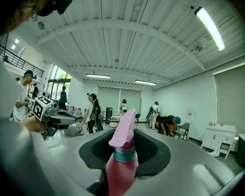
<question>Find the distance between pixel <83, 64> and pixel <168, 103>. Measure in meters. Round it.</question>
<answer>5.35 m</answer>
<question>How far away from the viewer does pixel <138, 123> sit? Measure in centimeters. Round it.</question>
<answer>480 cm</answer>
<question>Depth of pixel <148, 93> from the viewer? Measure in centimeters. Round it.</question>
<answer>528 cm</answer>
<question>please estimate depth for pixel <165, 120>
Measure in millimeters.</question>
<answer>1757 mm</answer>
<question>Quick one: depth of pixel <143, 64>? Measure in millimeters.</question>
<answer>2287 mm</answer>
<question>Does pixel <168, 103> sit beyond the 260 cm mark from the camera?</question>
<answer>yes</answer>
